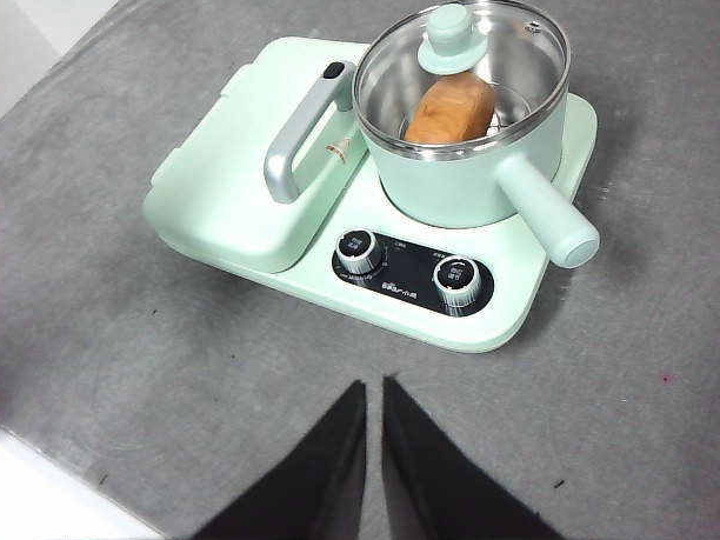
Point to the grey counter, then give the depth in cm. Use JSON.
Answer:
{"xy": [127, 331], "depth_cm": 52.7}

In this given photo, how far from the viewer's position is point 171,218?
1.534ft

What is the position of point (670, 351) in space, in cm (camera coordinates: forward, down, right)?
(38.1, 5.9, 22.4)

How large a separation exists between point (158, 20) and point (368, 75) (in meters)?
0.605

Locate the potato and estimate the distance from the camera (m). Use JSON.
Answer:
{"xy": [451, 111], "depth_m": 0.372}

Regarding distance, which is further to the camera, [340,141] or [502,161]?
[340,141]

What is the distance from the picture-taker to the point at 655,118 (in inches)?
19.42

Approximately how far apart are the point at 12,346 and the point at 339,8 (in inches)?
22.72

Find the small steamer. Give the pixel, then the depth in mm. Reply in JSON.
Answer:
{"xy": [464, 178], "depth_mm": 365}

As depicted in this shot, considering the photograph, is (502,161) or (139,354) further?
(139,354)

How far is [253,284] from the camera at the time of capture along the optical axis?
0.517m

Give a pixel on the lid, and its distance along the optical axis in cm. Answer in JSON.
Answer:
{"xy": [460, 70], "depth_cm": 35.3}

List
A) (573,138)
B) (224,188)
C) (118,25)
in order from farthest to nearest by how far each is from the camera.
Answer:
(118,25)
(224,188)
(573,138)

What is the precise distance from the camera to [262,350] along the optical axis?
47.4 cm

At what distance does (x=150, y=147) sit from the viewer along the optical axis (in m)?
0.677

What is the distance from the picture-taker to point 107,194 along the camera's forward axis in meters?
0.649

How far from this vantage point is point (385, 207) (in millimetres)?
451

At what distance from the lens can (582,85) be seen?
53.9cm

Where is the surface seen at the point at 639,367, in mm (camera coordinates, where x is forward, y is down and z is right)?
(381, 71, 202)

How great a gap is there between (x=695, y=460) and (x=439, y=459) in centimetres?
34.2

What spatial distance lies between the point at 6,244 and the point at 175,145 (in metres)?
0.232
